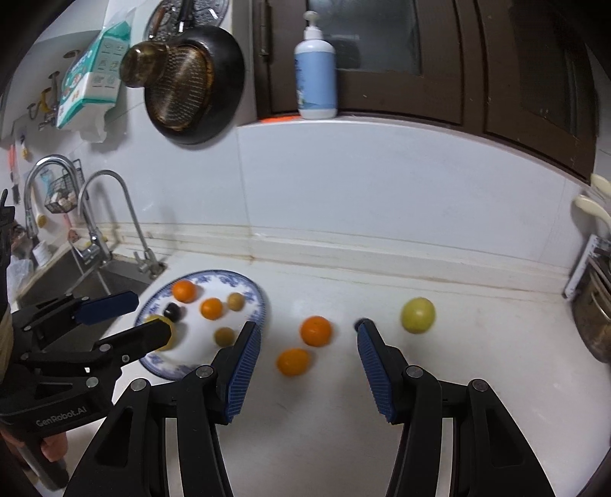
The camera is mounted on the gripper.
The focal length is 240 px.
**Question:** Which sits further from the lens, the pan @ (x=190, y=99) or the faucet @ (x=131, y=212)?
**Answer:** The faucet

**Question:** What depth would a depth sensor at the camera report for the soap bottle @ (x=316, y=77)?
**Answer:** 0.256 m

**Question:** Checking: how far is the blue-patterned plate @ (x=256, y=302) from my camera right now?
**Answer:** 0.336 m

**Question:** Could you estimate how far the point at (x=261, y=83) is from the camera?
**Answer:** 0.322 m

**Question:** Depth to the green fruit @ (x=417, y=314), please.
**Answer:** 0.271 m

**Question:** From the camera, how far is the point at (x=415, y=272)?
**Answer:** 0.372 m

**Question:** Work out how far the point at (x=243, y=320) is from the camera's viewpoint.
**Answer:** 0.314 m

